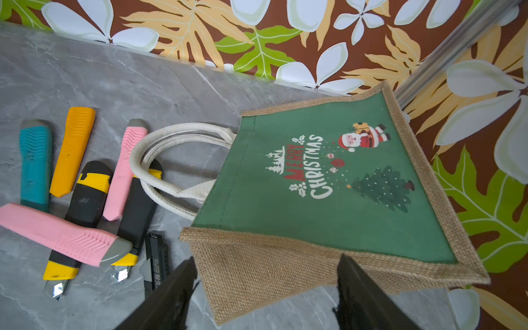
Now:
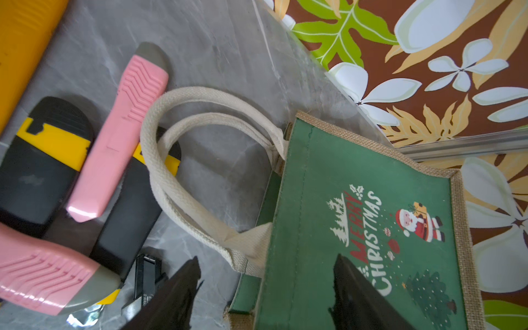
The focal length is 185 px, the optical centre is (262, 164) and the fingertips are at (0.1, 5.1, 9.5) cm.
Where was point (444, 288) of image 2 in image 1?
[399, 175]
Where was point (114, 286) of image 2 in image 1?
[128, 248]
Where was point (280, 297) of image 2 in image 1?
[212, 210]
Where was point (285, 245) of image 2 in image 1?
[222, 185]
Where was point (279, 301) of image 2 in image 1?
[211, 212]
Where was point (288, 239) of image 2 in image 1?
[226, 182]
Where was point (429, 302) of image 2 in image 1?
[383, 191]
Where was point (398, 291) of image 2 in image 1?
[340, 191]
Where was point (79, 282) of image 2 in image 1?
[107, 245]
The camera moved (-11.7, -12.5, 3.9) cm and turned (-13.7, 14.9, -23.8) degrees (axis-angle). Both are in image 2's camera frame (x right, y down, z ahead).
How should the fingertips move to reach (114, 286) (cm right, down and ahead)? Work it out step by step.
Same point in image 1: (128, 248)
Lens distortion: small
Corrected for the turn = (128, 248) rotated by (13.7, -14.9, 23.8) degrees = (25, 132)
Disparity in y = 132 − 286 = -154 px
Pixels from centre = 132 − 164 = -32 px
Depth = (focal length × move down − pixels from centre × move ahead) ÷ disparity = (185 × (-12.5) − (-32) × 3.9) ÷ (-154) = (-2312.5 − (-124.8)) ÷ (-154) = -2187.7 ÷ (-154) = 14.2 cm
Right of the camera ≈ -11.4 cm
Down from the camera ≈ 8.7 cm
From the fingertips = (right, down, depth) − fingertips = (-11.4, 8.7, 14.2) − (0.1, 5.1, 9.5) = (-11.5, 3.6, 4.7) cm
Between the fingers? no
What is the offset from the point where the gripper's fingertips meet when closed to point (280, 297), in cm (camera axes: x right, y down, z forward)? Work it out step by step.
Same point in image 1: (212, 210)
Lens distortion: small
Corrected for the turn = (212, 210) rotated by (13.7, -14.9, 23.8) degrees = (151, 132)
Disparity in y = 132 − 297 = -165 px
Pixels from centre = 132 − 164 = -32 px
Depth = (focal length × move down − pixels from centre × move ahead) ÷ disparity = (185 × (-12.5) − (-32) × 3.9) ÷ (-165) = (-2312.5 − (-124.8)) ÷ (-165) = -2187.7 ÷ (-165) = 13.3 cm
Right of the camera ≈ 1.3 cm
Down from the camera ≈ 8.9 cm
From the fingertips = (right, down, depth) − fingertips = (1.3, 8.9, 13.3) − (0.1, 5.1, 9.5) = (1.2, 3.8, 3.8) cm
Between the fingers? no
